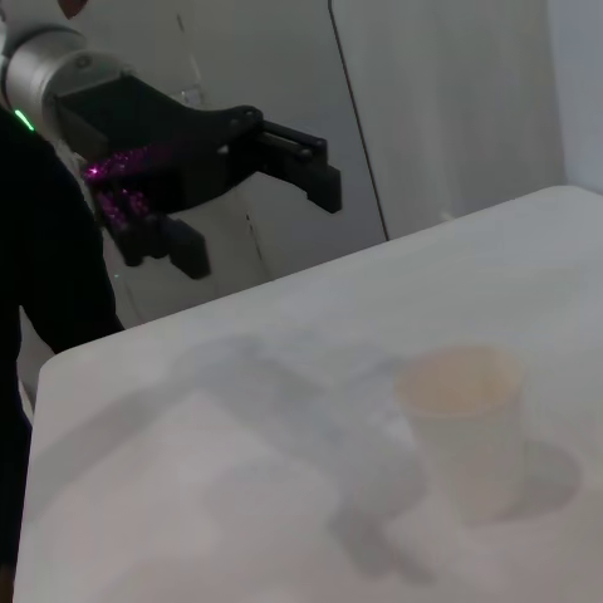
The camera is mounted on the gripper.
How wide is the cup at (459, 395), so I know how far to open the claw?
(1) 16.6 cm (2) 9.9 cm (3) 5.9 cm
(3) 5.9 cm
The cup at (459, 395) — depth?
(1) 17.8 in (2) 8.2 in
(1) 17.8 in
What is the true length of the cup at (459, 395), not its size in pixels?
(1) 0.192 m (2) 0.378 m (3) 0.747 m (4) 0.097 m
(4) 0.097 m
